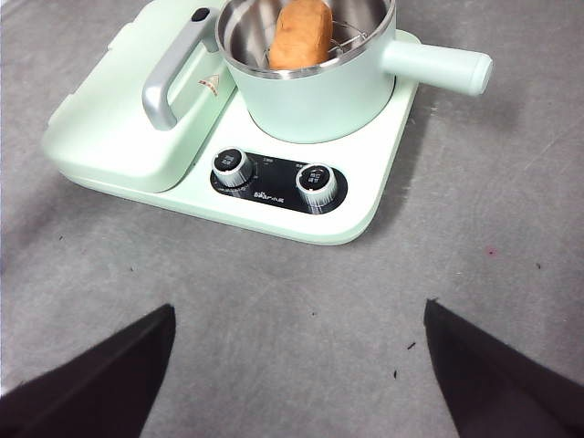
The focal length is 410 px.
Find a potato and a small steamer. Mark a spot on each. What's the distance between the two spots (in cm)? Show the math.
Potato: at (299, 34), depth ≈ 35.2 cm
Small steamer: at (310, 92), depth ≈ 33.6 cm
Gap in the image plane ≈ 5.5 cm
Depth gap = 35.2 − 33.6 = 1.6 cm
Distance = √(gap in the image plane² + depth gap²) = √(5.5² + 1.6²) = 5.7 cm
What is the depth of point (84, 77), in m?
0.621
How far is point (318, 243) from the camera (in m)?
0.356
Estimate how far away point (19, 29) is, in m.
0.744
